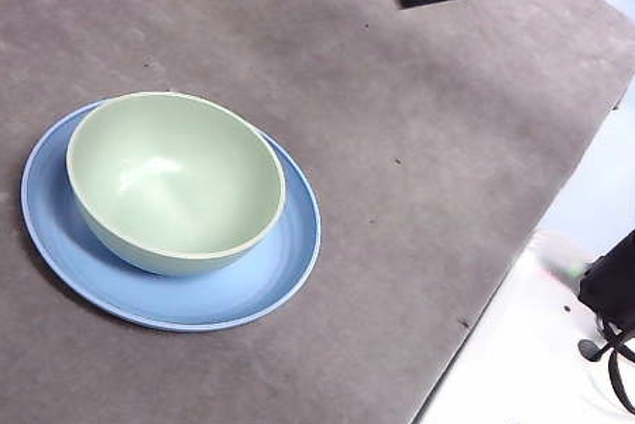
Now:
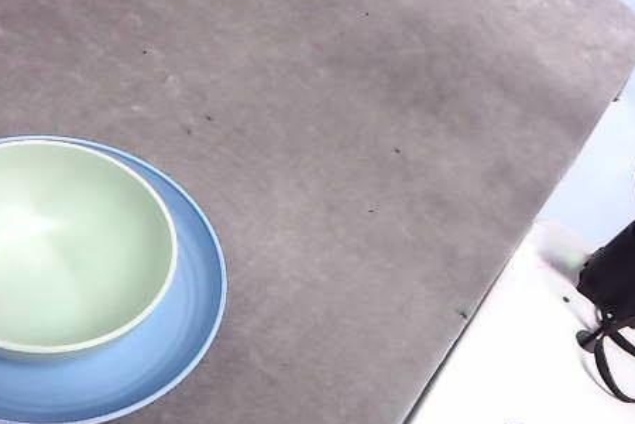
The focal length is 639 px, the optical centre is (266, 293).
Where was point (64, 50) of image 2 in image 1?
[66, 63]
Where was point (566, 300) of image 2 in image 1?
[567, 309]
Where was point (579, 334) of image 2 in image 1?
[580, 343]
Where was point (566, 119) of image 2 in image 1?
[566, 128]
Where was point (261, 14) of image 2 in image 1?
[262, 27]
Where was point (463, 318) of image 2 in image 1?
[465, 328]
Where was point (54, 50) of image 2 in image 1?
[56, 63]
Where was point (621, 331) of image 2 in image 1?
[627, 343]
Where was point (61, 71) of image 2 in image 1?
[63, 84]
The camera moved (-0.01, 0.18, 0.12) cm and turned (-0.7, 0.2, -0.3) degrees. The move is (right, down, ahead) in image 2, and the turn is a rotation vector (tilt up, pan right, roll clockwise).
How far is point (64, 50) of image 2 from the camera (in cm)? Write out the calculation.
In image 1: (66, 63)
Lens distortion: small
With the camera's turn undone = (66, 63) rotated by (0.7, -0.2, 0.3) degrees = (64, 53)
Shift in y = 53 − 50 = 3 px, too small to triangulate
Depth by eye ≈ 50.4 cm
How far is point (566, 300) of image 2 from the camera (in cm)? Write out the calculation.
In image 1: (567, 309)
Lens distortion: small
With the camera's turn undone = (567, 309) rotated by (0.7, -0.2, 0.3) degrees = (564, 303)
Shift in y = 303 − 300 = 3 px, too small to triangulate
Depth by eye ≈ 51.4 cm
